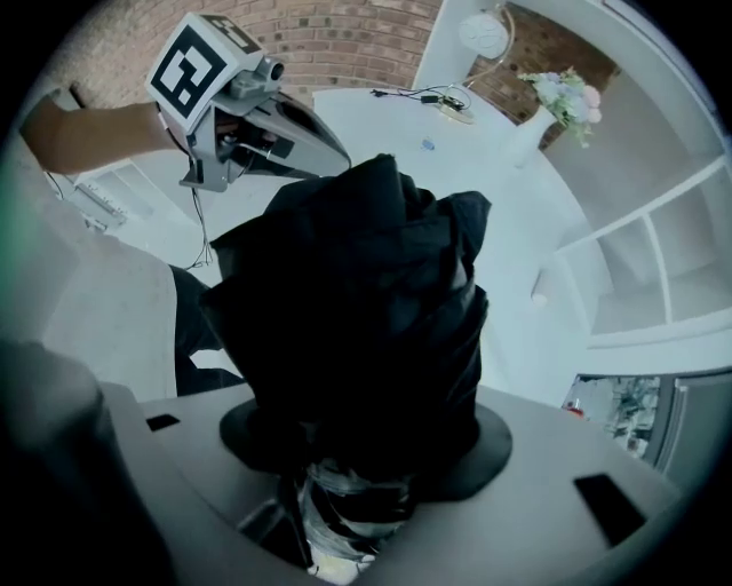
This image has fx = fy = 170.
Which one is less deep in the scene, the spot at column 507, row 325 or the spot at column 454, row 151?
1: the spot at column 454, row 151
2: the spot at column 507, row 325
2
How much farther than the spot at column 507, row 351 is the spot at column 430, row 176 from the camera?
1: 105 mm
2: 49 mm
2
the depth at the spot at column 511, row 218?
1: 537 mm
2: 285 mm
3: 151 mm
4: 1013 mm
2
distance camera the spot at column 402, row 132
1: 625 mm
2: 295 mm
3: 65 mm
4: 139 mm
2
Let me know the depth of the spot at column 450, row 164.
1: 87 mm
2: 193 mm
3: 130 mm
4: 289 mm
4
